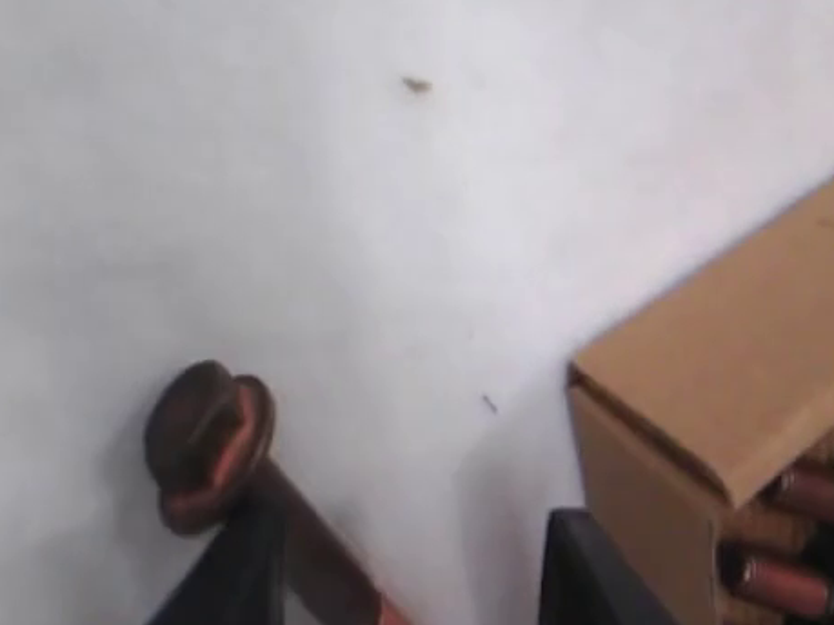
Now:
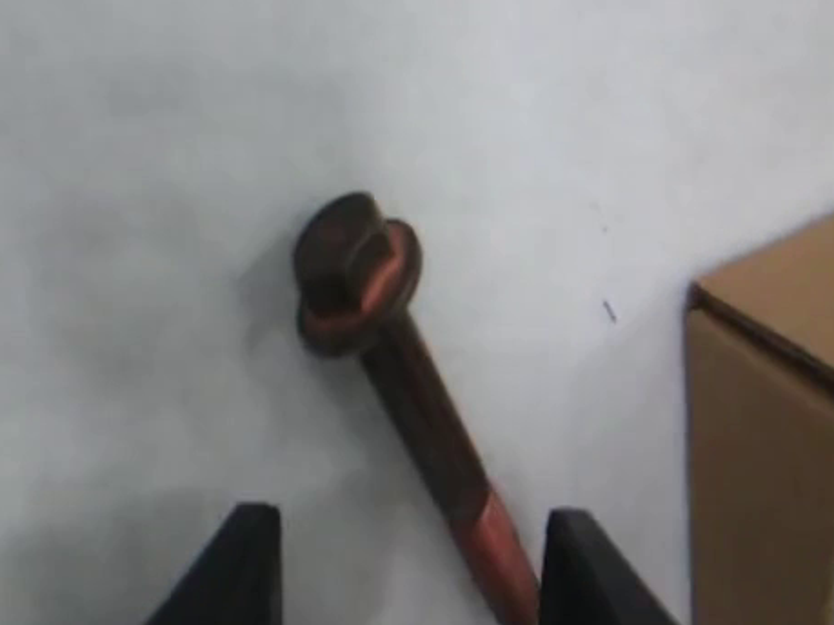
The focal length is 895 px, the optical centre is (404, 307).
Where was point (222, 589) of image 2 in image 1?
on the gripper
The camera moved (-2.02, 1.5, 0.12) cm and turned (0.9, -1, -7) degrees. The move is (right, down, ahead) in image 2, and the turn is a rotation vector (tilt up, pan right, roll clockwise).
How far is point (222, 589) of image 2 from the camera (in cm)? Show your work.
Match in image 1: it moves with the camera, so can't triangulate
Depth ≈ 9.4 cm
